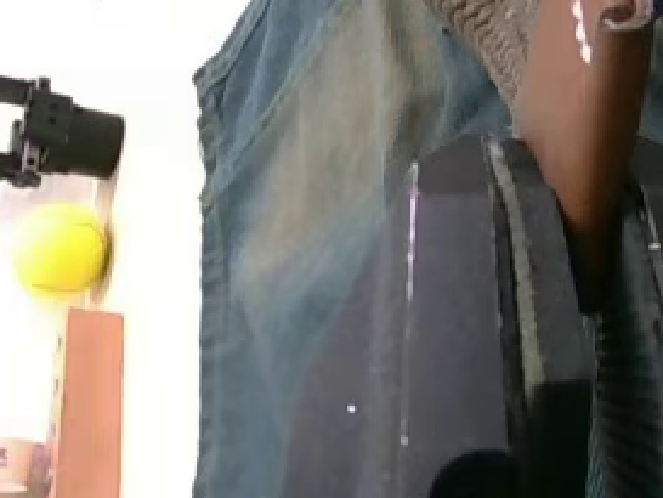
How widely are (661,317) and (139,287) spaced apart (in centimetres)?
54.1

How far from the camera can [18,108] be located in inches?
28.60

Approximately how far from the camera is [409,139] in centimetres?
29.0

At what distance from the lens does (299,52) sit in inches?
15.77

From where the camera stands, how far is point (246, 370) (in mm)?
393

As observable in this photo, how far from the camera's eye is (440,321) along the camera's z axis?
2.56 inches

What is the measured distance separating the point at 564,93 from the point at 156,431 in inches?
17.73

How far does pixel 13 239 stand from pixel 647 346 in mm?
701

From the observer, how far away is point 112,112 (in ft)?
2.500

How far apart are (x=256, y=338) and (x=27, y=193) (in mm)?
413

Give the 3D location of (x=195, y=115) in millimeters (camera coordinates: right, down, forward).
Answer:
(-76, -76, 546)

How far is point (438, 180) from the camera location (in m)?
0.077

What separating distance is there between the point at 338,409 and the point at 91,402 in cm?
52.7

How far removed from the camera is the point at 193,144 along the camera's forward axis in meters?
0.538

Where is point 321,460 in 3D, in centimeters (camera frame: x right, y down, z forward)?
(0.0, 1.3, 6.3)

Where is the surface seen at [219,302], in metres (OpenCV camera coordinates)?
(-0.048, 0.022, 0.439)

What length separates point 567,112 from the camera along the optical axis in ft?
0.240

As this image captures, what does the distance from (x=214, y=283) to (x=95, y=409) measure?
0.160 m
